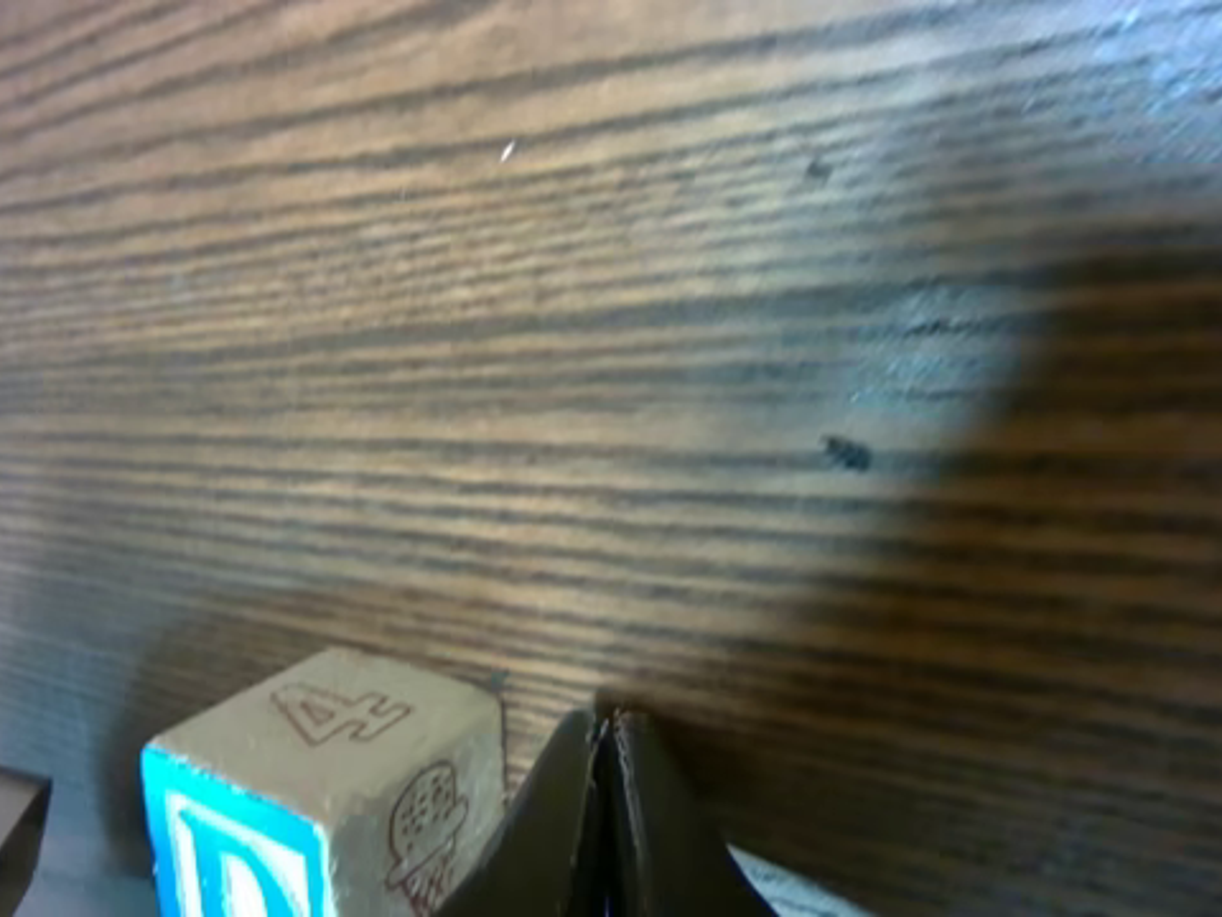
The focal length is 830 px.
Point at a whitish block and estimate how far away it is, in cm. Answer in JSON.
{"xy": [327, 785], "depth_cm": 8.7}
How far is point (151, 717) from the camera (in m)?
0.149
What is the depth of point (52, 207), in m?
0.133
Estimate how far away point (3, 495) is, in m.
0.158
